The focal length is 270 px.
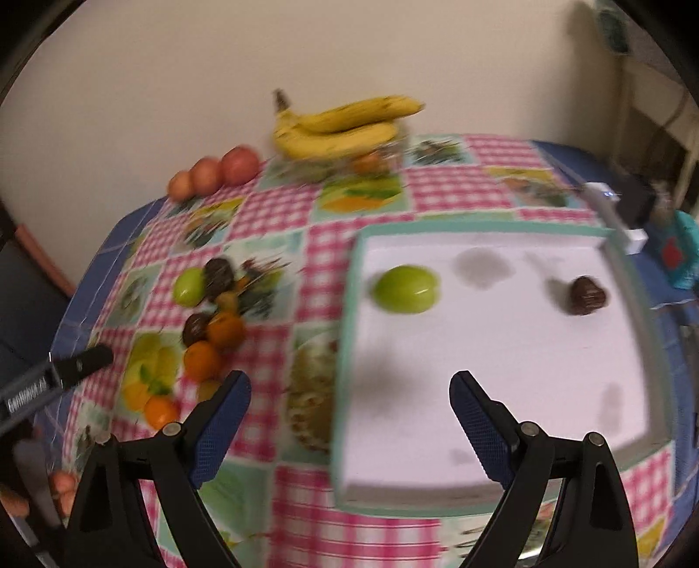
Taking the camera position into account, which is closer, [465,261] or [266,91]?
[465,261]

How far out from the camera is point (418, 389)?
18.0 centimetres

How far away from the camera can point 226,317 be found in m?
0.22

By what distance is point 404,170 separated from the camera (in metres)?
0.34

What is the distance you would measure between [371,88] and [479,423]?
0.48 metres

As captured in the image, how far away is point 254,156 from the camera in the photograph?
0.41 m

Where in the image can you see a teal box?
(682, 254)

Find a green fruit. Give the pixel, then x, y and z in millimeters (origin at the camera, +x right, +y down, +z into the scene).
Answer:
[406, 289], at (43, -8, 191)

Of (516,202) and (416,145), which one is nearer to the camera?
(516,202)

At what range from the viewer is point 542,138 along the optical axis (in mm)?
352

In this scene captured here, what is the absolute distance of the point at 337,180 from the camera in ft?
1.16

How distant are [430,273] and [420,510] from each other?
0.549 feet

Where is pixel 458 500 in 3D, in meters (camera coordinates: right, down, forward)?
(0.073, 0.133, 0.129)

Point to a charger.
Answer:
(621,210)

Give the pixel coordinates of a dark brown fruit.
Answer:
(586, 295)

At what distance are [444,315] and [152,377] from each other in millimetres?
309

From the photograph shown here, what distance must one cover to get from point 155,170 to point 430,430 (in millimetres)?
739

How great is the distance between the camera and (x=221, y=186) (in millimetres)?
453

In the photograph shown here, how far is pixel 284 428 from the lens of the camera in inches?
7.32

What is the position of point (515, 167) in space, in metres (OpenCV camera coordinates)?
(0.253, -0.201, 0.312)

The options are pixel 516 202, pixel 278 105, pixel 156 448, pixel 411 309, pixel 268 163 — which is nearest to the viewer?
pixel 156 448
